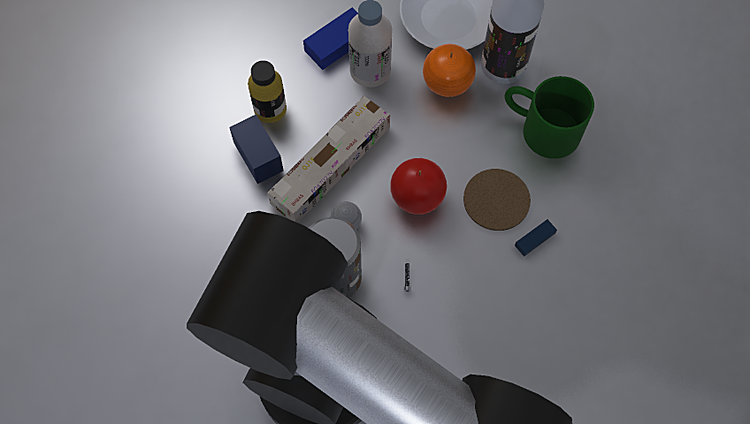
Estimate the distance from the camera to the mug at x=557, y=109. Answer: 1259 mm
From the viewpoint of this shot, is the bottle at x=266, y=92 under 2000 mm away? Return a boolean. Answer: true
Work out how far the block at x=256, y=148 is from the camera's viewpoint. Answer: 1188 mm
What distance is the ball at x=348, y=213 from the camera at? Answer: 1159 mm
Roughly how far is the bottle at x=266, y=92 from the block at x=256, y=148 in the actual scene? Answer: 73 mm
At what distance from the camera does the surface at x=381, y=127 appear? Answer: 1223 mm
